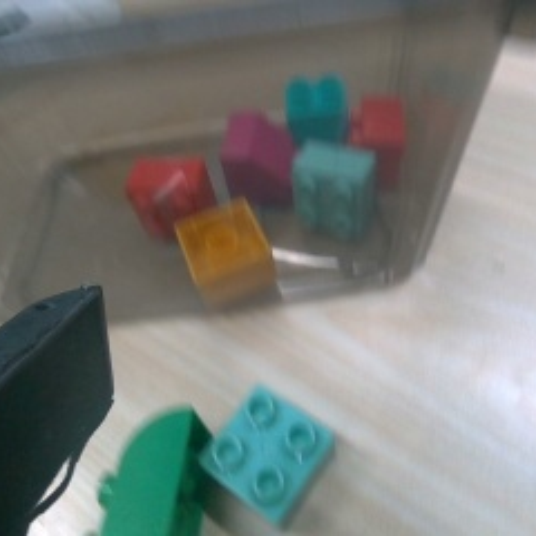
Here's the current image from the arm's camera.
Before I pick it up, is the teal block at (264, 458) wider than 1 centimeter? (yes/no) yes
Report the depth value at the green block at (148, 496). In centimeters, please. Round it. 13
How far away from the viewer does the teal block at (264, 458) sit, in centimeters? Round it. 15
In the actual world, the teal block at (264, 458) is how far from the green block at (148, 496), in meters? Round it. 0.03
